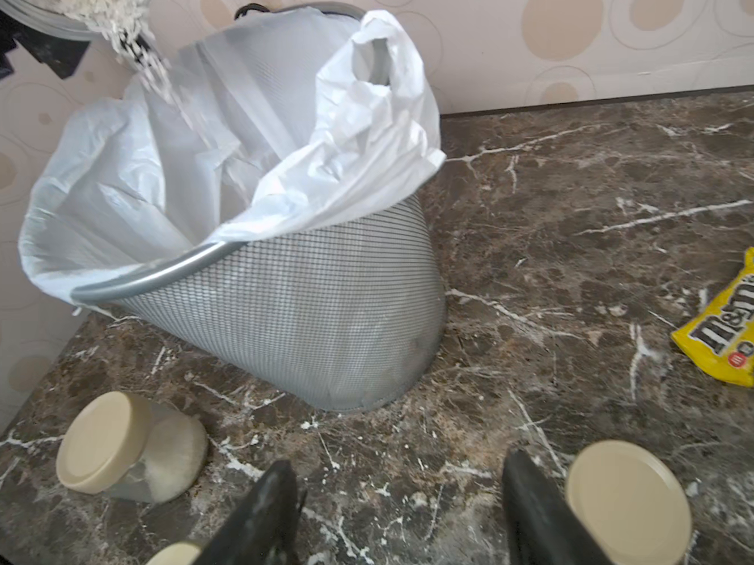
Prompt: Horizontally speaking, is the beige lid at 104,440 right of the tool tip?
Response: No.

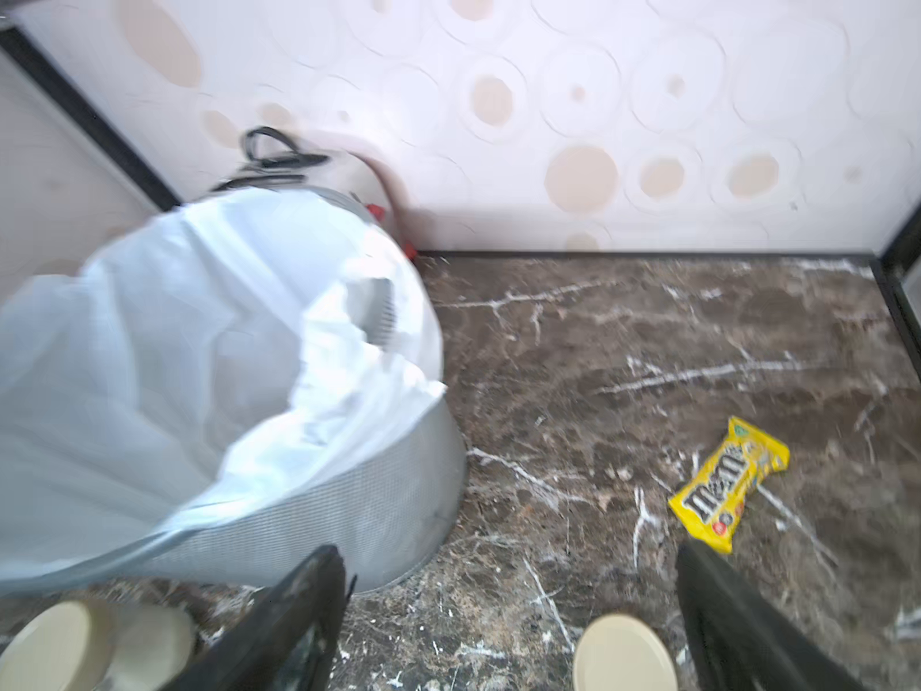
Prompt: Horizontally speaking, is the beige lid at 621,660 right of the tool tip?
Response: Yes.

